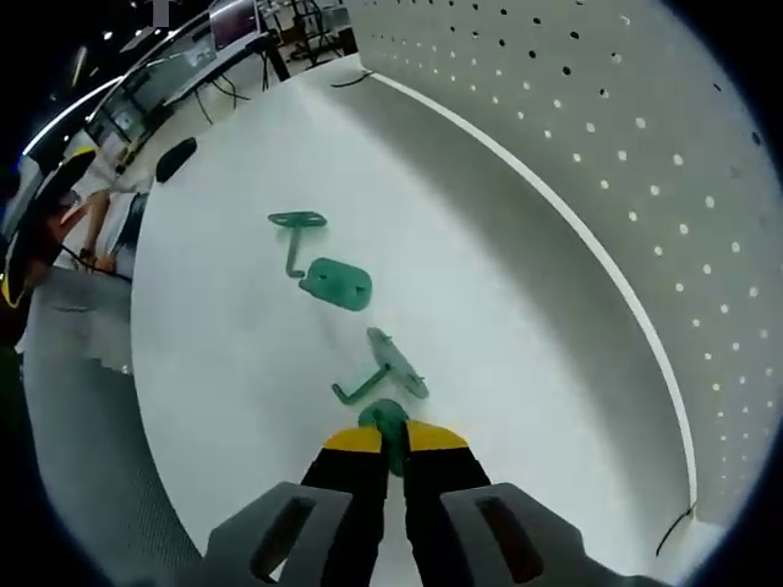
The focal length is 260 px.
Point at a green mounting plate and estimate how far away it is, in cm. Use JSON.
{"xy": [344, 286], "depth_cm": 15.1}
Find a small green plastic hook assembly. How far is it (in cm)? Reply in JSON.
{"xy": [297, 220], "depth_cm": 16.9}
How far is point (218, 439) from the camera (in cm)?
13.2
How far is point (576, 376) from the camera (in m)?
0.120
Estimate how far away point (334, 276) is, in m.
0.152
